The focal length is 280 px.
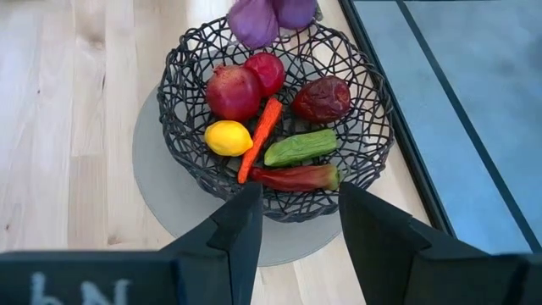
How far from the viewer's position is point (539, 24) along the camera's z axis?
2.184 metres

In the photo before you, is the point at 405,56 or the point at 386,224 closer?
the point at 386,224

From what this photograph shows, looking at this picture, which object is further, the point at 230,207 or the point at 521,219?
the point at 521,219

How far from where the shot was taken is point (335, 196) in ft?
1.289

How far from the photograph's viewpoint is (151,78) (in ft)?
1.479

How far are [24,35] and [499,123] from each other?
2241mm

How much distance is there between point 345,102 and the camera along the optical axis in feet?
1.343

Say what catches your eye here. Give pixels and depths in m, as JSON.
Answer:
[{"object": "carrot", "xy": [257, 135], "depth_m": 0.409}, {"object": "green cucumber", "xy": [301, 146], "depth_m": 0.403}, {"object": "red chilli", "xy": [291, 177], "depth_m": 0.385}, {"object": "lemon", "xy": [228, 138], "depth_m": 0.376}]

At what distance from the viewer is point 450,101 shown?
1711mm

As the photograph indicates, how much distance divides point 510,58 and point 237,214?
2.678 meters

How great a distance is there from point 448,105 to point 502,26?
104.9cm

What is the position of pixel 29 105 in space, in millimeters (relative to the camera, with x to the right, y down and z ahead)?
(-350, -66, 394)

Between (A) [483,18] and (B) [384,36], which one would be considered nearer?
(B) [384,36]

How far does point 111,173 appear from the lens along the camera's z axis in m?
0.380

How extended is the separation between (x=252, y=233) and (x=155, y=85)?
1.397 feet

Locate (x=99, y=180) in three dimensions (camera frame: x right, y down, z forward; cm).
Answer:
(-23.3, 4.1, 37.3)

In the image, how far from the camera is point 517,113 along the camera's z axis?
1763mm

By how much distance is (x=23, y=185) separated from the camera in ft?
1.158
